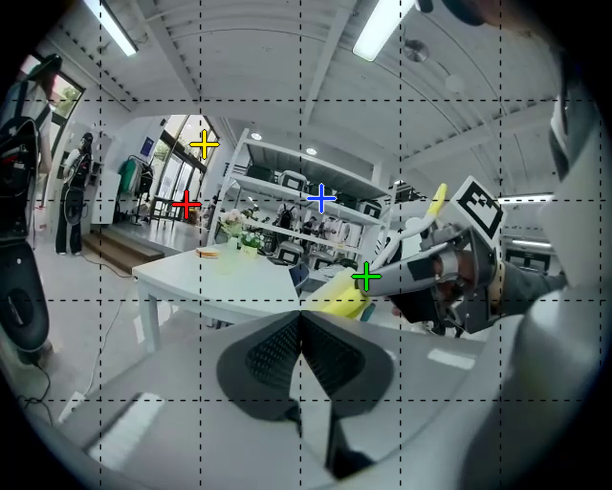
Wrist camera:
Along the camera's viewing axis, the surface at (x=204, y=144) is 4.69 meters out.
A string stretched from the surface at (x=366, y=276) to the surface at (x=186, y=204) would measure 6.59 meters.
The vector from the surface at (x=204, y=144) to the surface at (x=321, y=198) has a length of 6.51 meters.
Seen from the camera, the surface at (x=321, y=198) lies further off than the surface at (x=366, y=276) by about 1.39 meters.
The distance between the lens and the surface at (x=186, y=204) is 4.61 meters.
